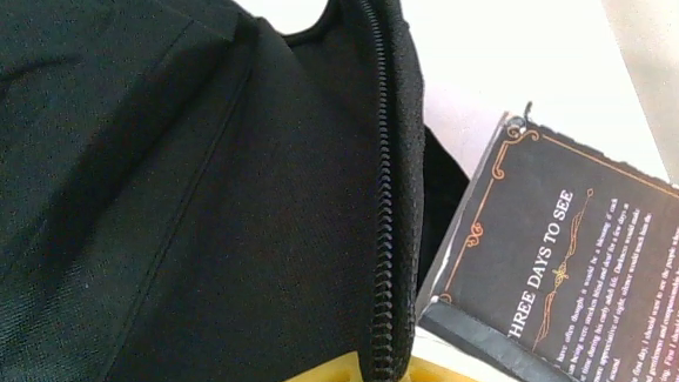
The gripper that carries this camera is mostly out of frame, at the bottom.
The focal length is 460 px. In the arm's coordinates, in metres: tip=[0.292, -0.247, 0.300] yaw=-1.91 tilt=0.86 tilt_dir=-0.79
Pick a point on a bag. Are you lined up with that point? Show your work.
Bag: pixel (230, 194)
Going straight down, the gripper lands at: (242, 363)
Error right in the image ≈ -0.010 m
Error up in the image ≈ 0.093 m
Image right, in the arm's axes = (cos(yaw), sin(yaw)) = (cos(-1.91), sin(-1.91)) = (-0.333, -0.943)
Image up, in the arm's axes = (-sin(yaw), cos(yaw)) = (0.943, -0.333)
Move = error right × image right + error up × image up = -0.010 × (-0.333, -0.943) + 0.093 × (0.943, -0.333) = (0.091, -0.022) m
Goal = tip + move = (0.292, -0.247) + (0.091, -0.022) = (0.383, -0.269) m
Distance to move = √(0.091² + (-0.022)²) = 0.094 m
Lined up (within 0.02 m)? 0.094 ≥ 0.02, so no
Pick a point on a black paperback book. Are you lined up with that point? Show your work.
Black paperback book: pixel (585, 276)
Going straight down, the gripper lands at: (242, 363)
Error right in the image ≈ 0.151 m
Error up in the image ≈ 0.041 m
Image right, in the arm's axes = (cos(yaw), sin(yaw)) = (cos(-1.91), sin(-1.91)) = (-0.333, -0.943)
Image up, in the arm's axes = (-sin(yaw), cos(yaw)) = (0.943, -0.333)
Move = error right × image right + error up × image up = 0.151 × (-0.333, -0.943) + 0.041 × (0.943, -0.333) = (-0.012, -0.156) m
Goal = tip + move = (0.292, -0.247) + (-0.012, -0.156) = (0.280, -0.403) m
Distance to move = √((-0.012)² + (-0.156)²) = 0.156 m
Lined up (within 0.02 m)? 0.156 ≥ 0.02, so no
